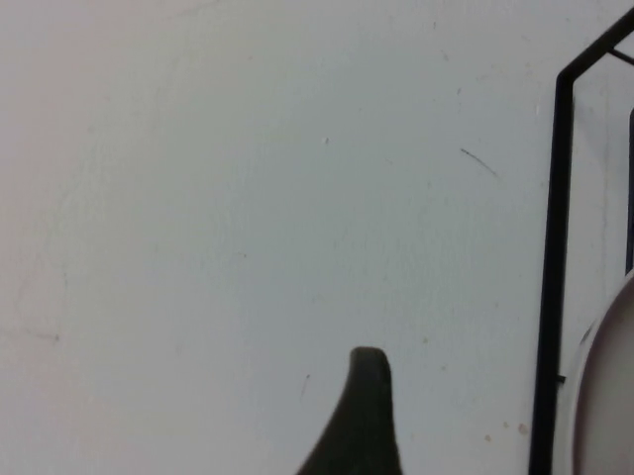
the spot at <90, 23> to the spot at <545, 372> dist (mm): 295
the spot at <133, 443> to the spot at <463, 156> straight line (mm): 236
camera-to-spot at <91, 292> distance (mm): 268
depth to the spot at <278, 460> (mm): 268
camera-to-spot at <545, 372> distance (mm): 313
